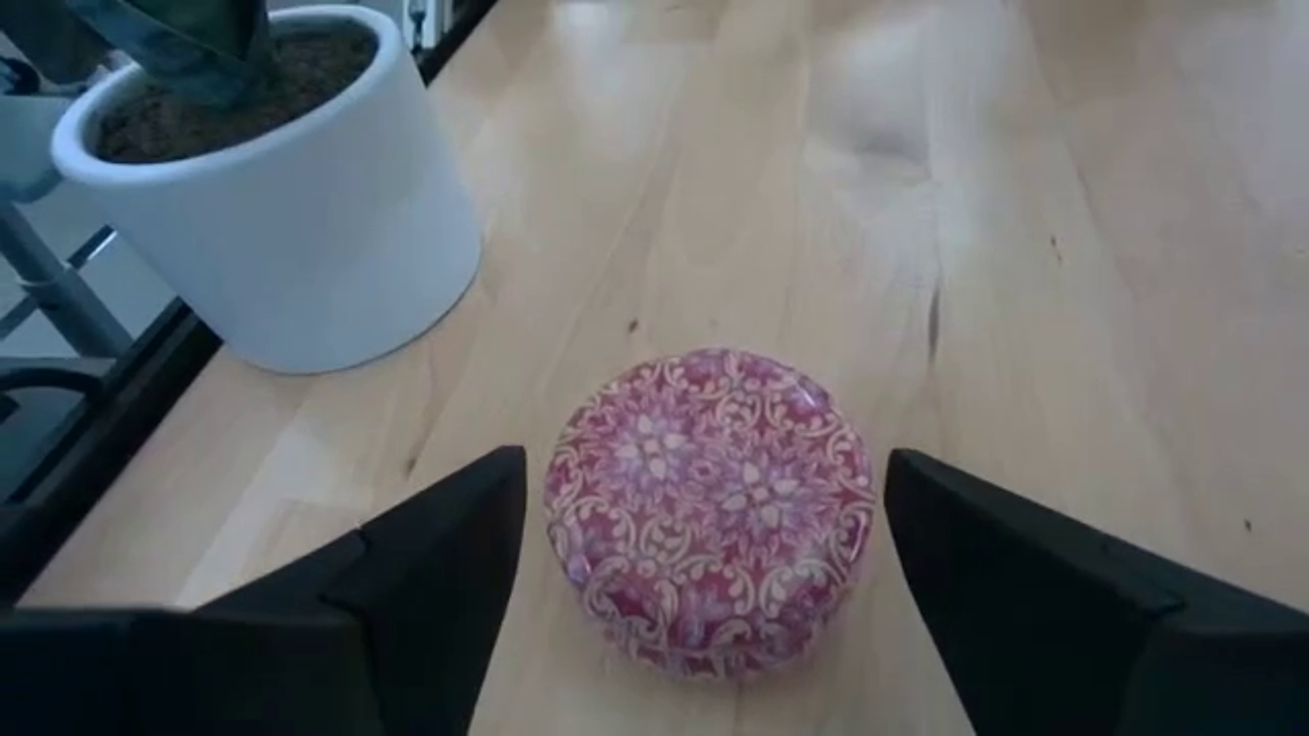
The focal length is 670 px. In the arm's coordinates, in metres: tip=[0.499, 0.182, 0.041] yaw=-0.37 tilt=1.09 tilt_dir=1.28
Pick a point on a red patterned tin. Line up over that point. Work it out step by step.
Red patterned tin: at (710, 503)
Where the gripper would land: (715, 481)
Offset right in the image: about -0.002 m
Offset up in the image: about -0.004 m
Image right, in the arm's axes = (cos(yaw), sin(yaw)) = (cos(-0.37), sin(-0.37)) = (0.932, -0.362)
Image up, in the arm's axes = (-sin(yaw), cos(yaw)) = (0.362, 0.932)
Move = offset right * image right + offset up * image up = -0.002 * (0.932, -0.362) + (-0.004) * (0.362, 0.932) = (-0.003, -0.003) m
Goal = tip + move = (0.499, 0.182) + (-0.003, -0.003) = (0.496, 0.179) m
Length of the move = sqrt((-0.003)^2 + (-0.003)^2) = 0.004 m
Lined up before moving (within 0.02 m)? 0.004 < 0.02, so yes
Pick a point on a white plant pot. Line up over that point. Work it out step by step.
White plant pot: at (289, 195)
Where the gripper would land: (715, 481)
Offset right in the image: about -0.102 m
Offset up in the image: about 0.084 m
Image right, in the arm's axes = (cos(yaw), sin(yaw)) = (cos(-0.37), sin(-0.37)) = (0.932, -0.362)
Image up, in the arm's axes = (-sin(yaw), cos(yaw)) = (0.362, 0.932)
Move = offset right * image right + offset up * image up = -0.102 * (0.932, -0.362) + 0.084 * (0.362, 0.932) = (-0.065, 0.115) m
Goal = tip + move = (0.499, 0.182) + (-0.065, 0.115) = (0.434, 0.297) m
Length of the move = sqrt((-0.065)^2 + 0.115^2) = 0.132 m
Lined up before moving (within 0.02 m)? 0.132 >= 0.02, so no
